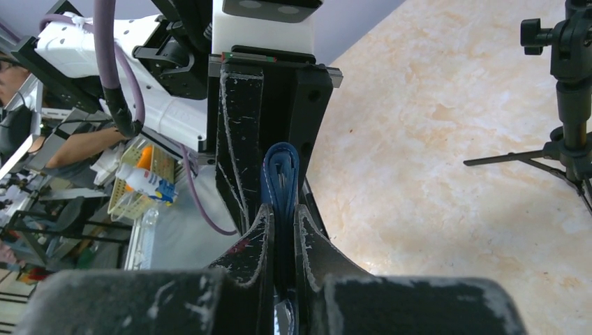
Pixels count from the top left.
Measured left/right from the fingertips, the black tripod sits 24 cm right.
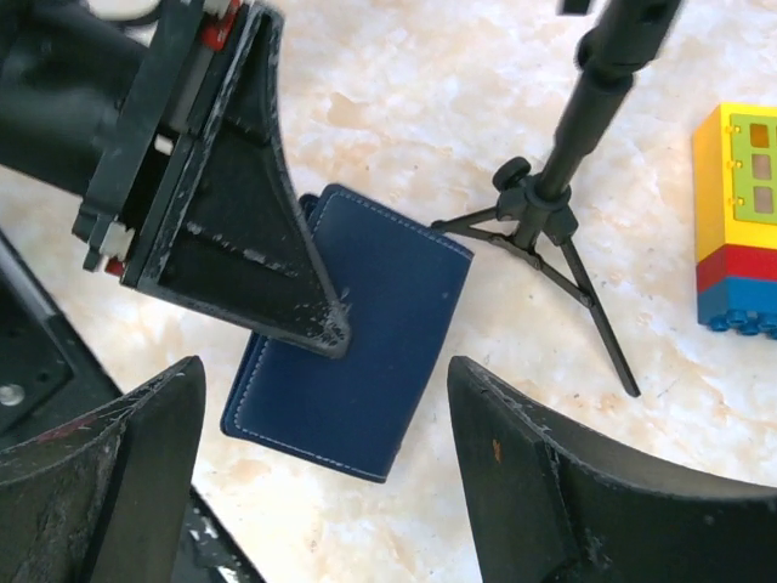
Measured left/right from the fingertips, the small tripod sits 9 cm right.
